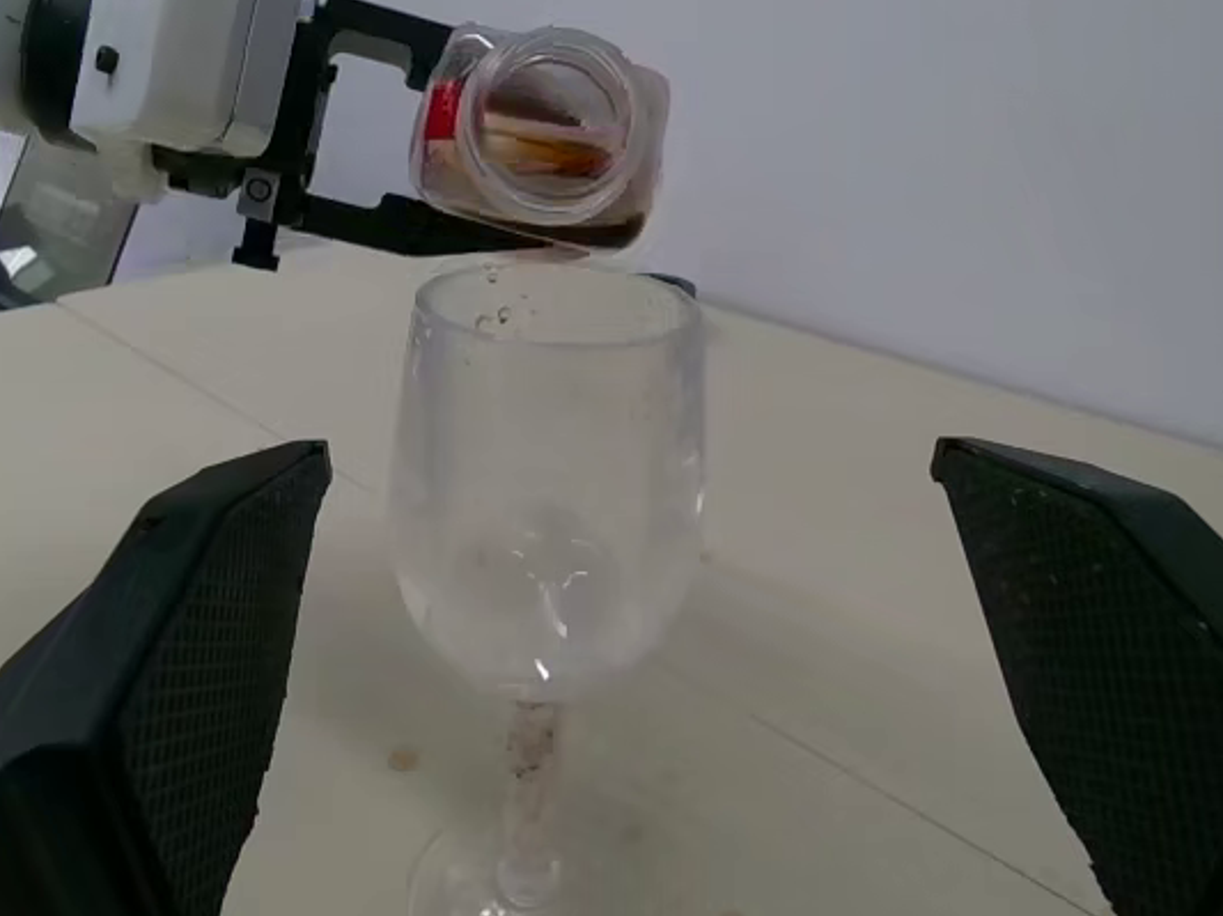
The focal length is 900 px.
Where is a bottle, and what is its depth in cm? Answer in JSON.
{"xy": [540, 125], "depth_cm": 18.9}
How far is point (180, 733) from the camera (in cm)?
6.5
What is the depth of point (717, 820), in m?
0.28
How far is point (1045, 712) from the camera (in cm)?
8.1
